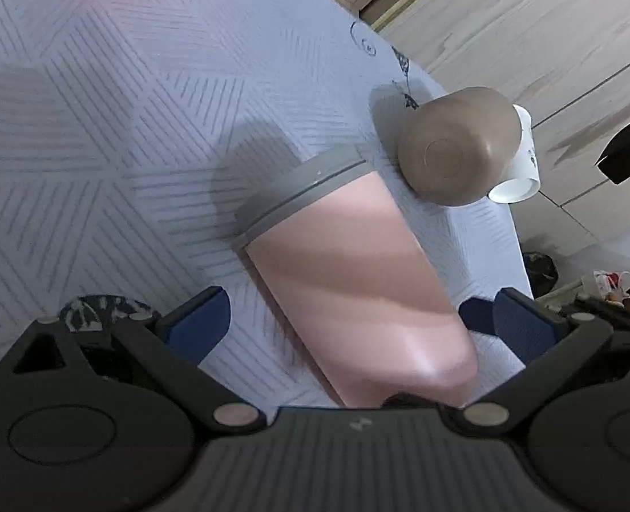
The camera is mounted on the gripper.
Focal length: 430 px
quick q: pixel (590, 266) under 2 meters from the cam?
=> yes
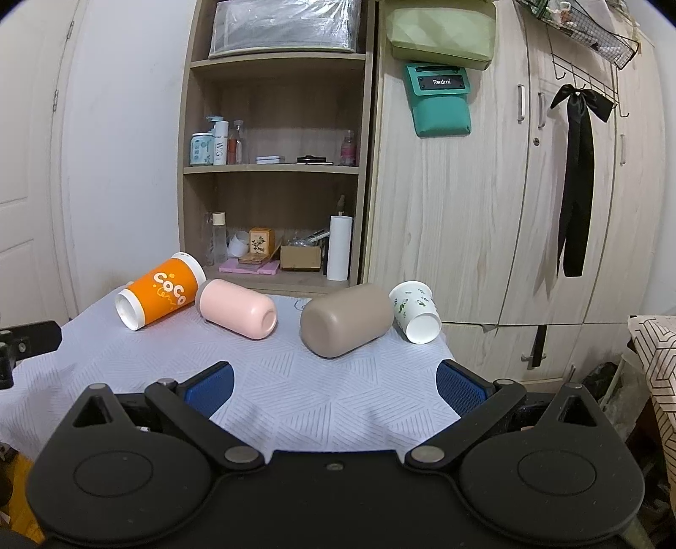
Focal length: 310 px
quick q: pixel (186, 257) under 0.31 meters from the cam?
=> no
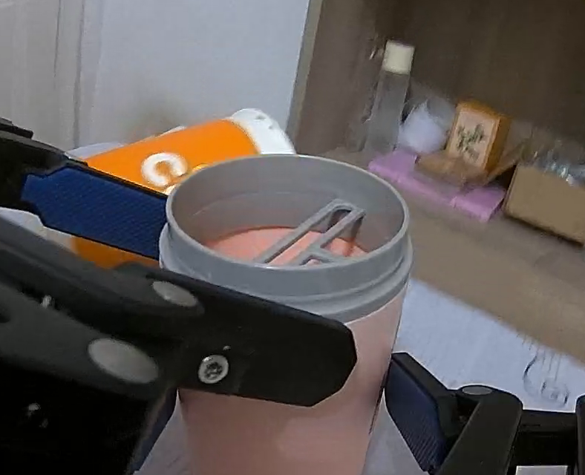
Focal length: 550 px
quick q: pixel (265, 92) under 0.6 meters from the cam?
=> no
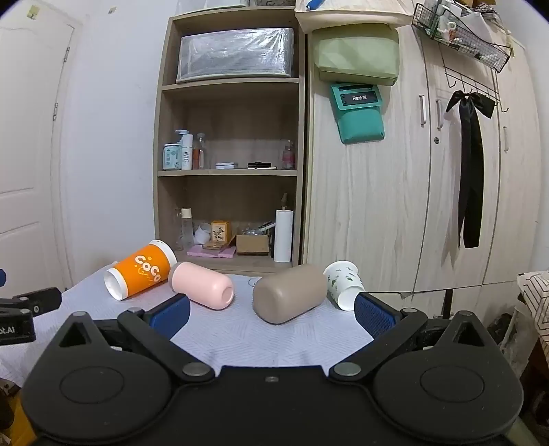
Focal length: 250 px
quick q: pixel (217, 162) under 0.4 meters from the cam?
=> no
